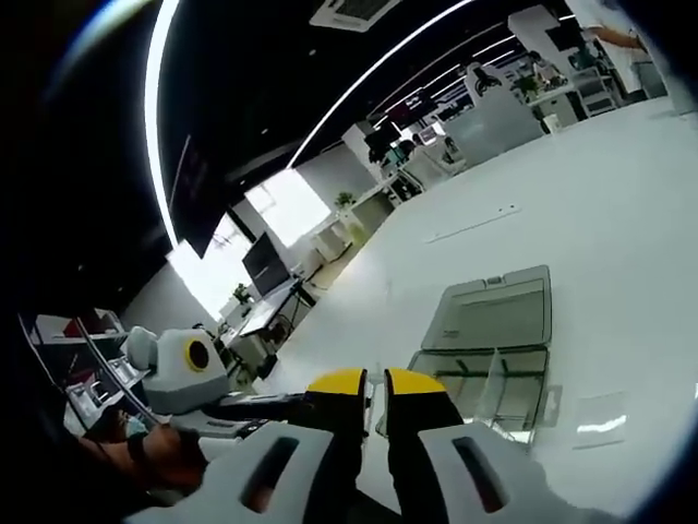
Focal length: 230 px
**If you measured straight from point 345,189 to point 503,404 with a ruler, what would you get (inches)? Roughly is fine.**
241

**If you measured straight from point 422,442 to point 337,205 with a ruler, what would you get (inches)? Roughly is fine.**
206

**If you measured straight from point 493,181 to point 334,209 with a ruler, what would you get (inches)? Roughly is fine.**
206

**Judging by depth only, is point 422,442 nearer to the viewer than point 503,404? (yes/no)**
yes

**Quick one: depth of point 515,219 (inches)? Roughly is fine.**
17

